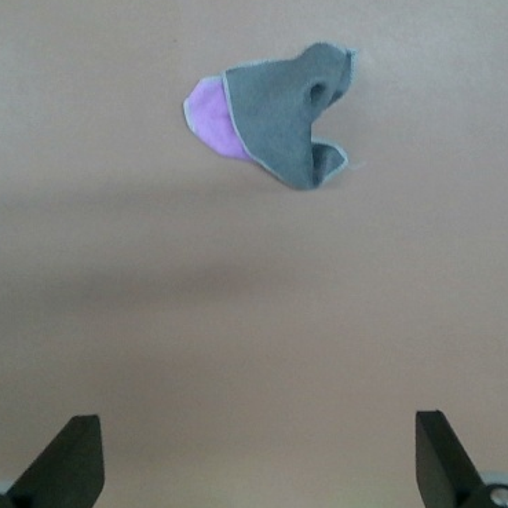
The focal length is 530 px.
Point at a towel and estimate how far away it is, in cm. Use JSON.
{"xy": [282, 121], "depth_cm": 56.2}
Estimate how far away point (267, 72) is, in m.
0.565
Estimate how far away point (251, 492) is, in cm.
68.6
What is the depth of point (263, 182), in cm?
59.9
